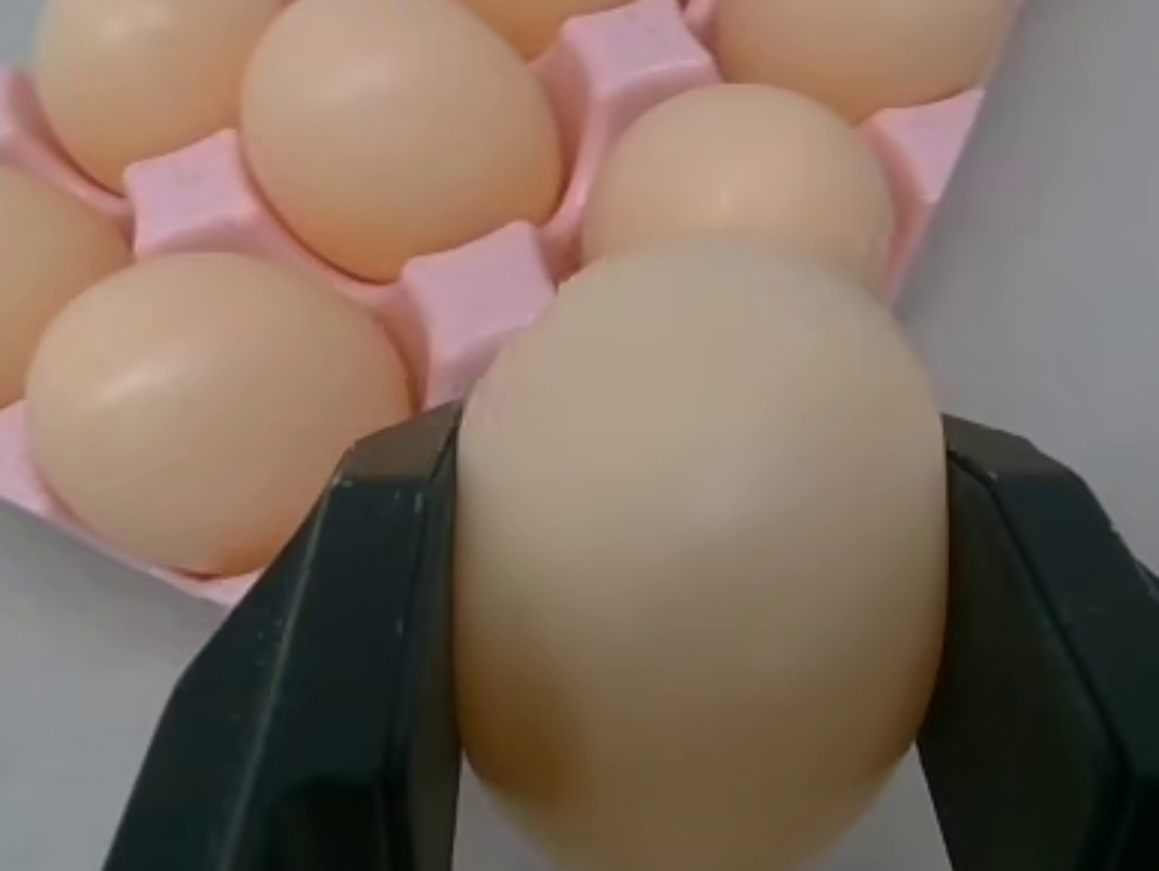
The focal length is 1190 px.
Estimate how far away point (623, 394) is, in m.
0.079
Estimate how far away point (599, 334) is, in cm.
8.3
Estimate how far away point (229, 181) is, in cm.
14.8
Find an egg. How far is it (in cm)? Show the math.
Position in the image: (202, 391)
Opposite edges: (84, 521), (314, 280)
Size in pixels = sqrt((314 - 84)**2 + (521 - 280)**2) = 333 px
Actual size ~ 3.5 cm
Depth = focal length * actual size / size in pixels = 1190 * 3.5 / 333 = 12.5 cm
